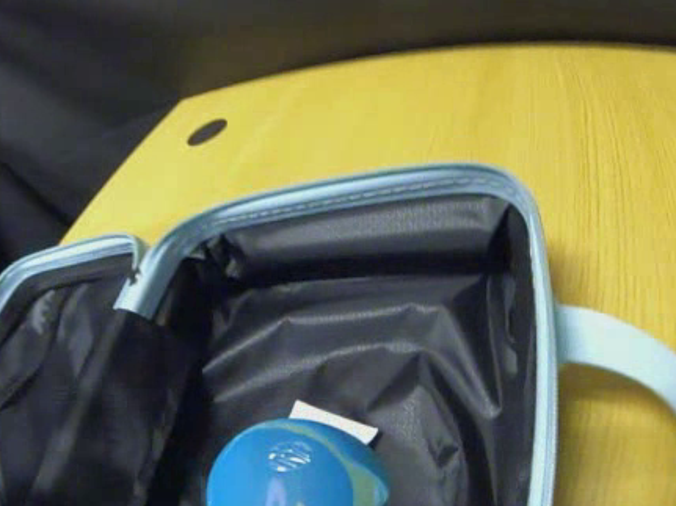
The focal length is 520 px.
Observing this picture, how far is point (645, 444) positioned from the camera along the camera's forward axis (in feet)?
0.643

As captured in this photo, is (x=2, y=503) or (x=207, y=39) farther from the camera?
(x=207, y=39)

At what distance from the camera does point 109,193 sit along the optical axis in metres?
0.561

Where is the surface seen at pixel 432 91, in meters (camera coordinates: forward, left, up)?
(0.468, -0.092, 0.183)

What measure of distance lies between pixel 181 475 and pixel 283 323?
0.396 ft

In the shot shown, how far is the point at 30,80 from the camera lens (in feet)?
1.986

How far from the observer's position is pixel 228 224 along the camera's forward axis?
0.996 ft

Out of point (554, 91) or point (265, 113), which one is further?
point (265, 113)

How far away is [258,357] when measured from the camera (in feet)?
0.959

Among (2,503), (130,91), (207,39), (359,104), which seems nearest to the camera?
(2,503)

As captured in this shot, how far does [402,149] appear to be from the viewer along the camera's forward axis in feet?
1.357

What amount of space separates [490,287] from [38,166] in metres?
0.811

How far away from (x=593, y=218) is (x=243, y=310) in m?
0.240

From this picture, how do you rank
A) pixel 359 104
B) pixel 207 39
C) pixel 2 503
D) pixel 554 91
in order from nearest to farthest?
1. pixel 2 503
2. pixel 554 91
3. pixel 359 104
4. pixel 207 39

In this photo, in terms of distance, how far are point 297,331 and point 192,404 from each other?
0.267 feet

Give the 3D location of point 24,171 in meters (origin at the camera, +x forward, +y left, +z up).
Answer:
(0.778, 0.550, 0.200)

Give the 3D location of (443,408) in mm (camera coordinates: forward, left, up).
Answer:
(231, -53, -84)

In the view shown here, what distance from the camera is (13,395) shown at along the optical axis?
12.20 inches

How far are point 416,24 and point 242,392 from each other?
0.466m

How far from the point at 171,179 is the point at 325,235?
0.959ft

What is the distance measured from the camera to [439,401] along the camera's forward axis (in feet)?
0.768

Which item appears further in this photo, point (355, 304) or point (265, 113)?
point (265, 113)

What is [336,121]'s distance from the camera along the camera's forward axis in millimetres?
480
